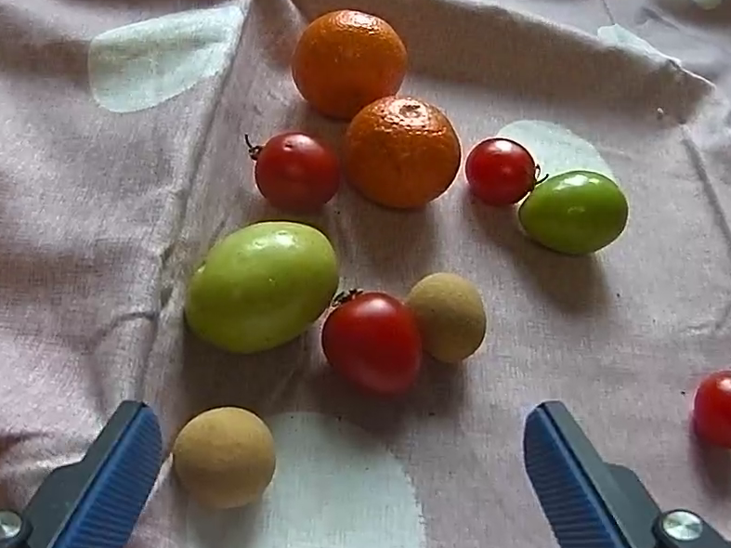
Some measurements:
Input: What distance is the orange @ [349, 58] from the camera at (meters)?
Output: 0.214
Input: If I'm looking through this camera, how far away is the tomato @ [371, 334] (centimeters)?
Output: 15.9
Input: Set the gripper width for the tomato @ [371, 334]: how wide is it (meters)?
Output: 0.028
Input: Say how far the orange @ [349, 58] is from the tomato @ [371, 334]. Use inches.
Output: 4.5
